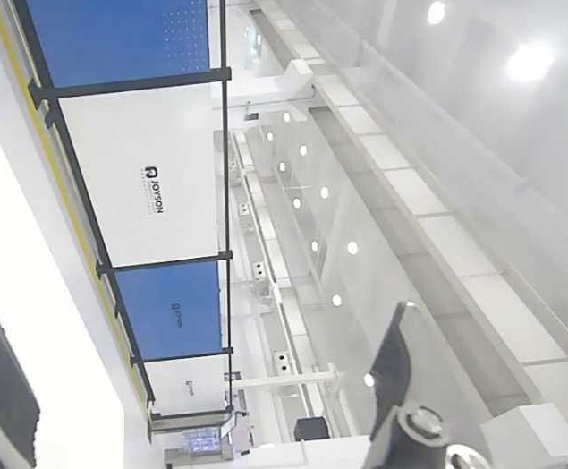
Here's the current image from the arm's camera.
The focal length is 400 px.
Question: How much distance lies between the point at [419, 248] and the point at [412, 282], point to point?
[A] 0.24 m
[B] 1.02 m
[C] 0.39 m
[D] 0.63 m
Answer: [C]

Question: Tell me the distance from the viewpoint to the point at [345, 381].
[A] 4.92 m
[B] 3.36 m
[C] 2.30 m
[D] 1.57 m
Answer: [A]

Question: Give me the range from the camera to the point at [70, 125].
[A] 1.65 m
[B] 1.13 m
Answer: [A]

